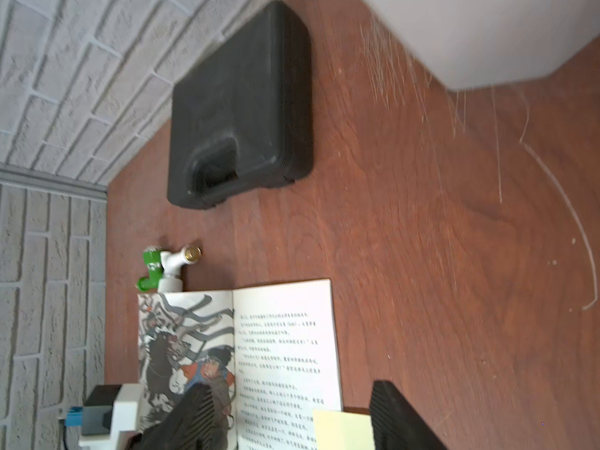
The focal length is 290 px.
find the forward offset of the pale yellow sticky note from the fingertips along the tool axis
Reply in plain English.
0.108 m ahead.

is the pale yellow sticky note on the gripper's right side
Yes.

